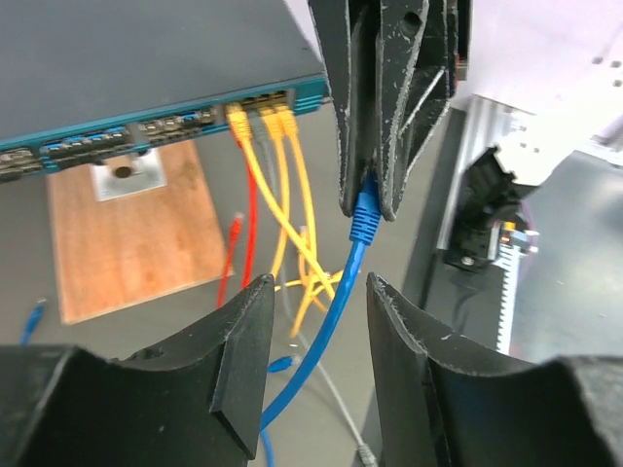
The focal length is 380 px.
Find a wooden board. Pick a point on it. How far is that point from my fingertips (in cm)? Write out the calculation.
Where the fingertips would meet: at (318, 283), depth ~ 14.9 cm
Wooden board: at (146, 245), depth ~ 54.3 cm
Forward = object depth - fingertip depth = 54.3 - 14.9 = 39.4 cm
Right of the fingertips ~ -24.5 cm
Down from the fingertips ~ -0.3 cm
Distance = sqrt(forward**2 + right**2 + down**2) = sqrt(39.4**2 + (-24.5)**2 + (-0.3)**2) = 46.4 cm
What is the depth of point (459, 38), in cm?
18.4
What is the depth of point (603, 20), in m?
0.614
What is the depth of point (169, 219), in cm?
56.8
